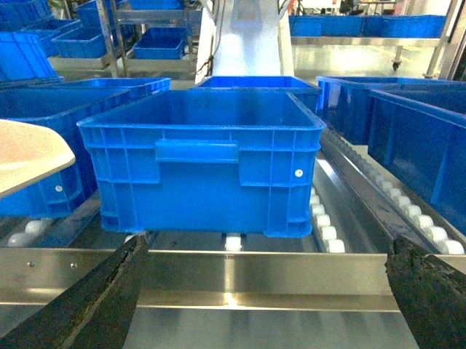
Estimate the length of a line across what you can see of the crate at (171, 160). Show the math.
True span ≈ 29.2 cm
Edge pixels: (92, 158), (313, 165)
Apparent span = √((313 - 92)² + (165 - 158)²) = 221 px
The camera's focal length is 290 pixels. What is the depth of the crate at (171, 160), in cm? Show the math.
Distance = focal length × true span / apparent span = 290 × 29.2 / 221 = 38.3 cm
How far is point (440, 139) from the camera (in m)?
0.487
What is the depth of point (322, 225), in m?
0.469
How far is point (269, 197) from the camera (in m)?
0.396
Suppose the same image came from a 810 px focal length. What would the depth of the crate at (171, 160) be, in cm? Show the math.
Distance = focal length × true span / apparent span = 810 × 29.2 / 221 = 107.0 cm
